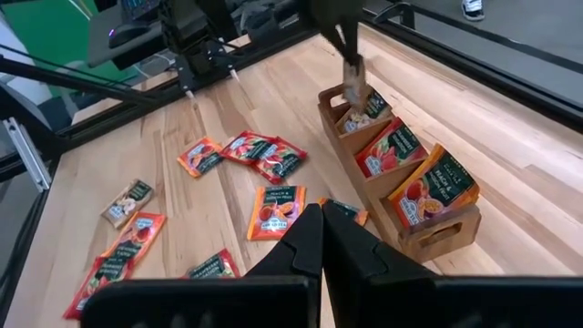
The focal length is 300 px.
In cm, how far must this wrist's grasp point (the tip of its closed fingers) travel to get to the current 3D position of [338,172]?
28.7

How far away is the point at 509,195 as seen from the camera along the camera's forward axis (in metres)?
0.31

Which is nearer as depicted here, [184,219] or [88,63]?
[184,219]

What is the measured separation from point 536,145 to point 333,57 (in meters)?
0.38

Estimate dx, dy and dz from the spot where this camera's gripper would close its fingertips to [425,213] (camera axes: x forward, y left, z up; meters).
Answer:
(0.174, -0.113, -0.029)

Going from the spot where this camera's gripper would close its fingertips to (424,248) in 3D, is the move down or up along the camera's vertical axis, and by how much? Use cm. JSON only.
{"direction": "down", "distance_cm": 5.9}

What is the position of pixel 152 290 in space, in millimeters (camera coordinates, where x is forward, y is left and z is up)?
(34, 17, -15)

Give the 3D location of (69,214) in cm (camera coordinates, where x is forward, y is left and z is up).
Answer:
(48.6, 37.8, -8.4)

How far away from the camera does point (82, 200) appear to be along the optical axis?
502 millimetres

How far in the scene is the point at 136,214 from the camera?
0.44m

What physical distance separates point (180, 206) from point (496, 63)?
1977 millimetres

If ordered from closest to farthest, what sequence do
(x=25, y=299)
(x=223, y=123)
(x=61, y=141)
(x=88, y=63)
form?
(x=25, y=299) → (x=223, y=123) → (x=61, y=141) → (x=88, y=63)

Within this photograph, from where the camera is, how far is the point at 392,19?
604mm

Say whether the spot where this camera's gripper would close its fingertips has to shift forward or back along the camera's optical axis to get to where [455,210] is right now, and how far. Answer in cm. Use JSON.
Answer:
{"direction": "forward", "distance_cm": 14.5}

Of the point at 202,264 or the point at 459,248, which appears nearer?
the point at 459,248

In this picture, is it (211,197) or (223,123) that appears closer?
(211,197)

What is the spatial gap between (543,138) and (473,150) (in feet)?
0.25

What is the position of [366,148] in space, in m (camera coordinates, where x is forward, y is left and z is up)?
(0.375, -0.088, 0.020)

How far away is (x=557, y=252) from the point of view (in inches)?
10.24

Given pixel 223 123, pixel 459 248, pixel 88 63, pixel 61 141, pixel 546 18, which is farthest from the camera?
pixel 546 18

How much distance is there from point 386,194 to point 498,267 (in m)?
0.12

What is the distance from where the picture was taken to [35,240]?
0.46 m

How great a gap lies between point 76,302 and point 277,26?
0.41 meters

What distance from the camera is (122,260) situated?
0.38 meters

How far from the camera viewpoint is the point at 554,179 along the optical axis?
0.30m

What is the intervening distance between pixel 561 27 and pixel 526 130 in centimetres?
209.7

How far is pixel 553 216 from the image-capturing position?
11.07 inches
